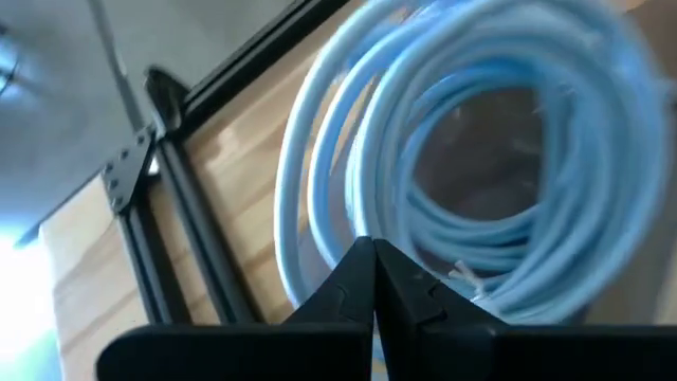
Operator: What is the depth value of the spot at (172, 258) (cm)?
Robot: Estimated at 28.2 cm.
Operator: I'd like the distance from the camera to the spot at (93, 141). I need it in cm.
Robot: Maybe 174.5 cm.
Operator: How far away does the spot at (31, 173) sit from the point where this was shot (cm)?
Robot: Roughly 185.5 cm from the viewpoint.
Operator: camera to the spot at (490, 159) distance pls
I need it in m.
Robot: It's 0.209 m away.
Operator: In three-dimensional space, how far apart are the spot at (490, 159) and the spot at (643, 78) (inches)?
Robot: Around 3.2 in.
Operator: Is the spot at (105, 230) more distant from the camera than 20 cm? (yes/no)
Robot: Yes.
